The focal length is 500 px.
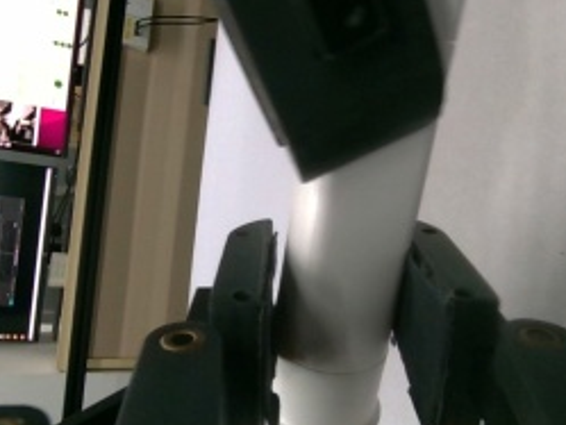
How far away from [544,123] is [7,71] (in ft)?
6.029

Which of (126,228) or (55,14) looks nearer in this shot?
(126,228)

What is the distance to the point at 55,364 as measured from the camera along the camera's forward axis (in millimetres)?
1367

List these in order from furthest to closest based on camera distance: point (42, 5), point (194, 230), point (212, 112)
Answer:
point (42, 5), point (194, 230), point (212, 112)

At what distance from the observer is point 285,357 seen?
0.307 feet

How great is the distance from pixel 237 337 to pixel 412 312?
3.2cm

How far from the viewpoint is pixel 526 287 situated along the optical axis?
120 millimetres

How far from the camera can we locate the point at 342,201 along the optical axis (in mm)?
79

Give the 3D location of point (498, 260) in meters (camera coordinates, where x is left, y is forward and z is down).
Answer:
(-0.057, 0.129, 0.013)

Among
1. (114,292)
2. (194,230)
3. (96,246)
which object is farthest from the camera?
(194,230)

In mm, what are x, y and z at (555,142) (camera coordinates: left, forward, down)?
(-65, 118, -17)

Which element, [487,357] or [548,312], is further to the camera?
[548,312]

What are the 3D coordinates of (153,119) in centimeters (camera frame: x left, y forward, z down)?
(38.3, 147.0, -27.4)

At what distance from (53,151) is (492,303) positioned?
1.803 metres

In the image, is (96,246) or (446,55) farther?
(96,246)

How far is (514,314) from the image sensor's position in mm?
122

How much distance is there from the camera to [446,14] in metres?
0.067

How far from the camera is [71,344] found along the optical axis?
1055mm

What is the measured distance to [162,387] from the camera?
2.35 inches

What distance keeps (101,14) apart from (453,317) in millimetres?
1252

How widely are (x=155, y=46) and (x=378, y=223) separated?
60.51 inches

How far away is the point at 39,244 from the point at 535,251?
1.780 m

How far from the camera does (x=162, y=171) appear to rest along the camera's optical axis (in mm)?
1473
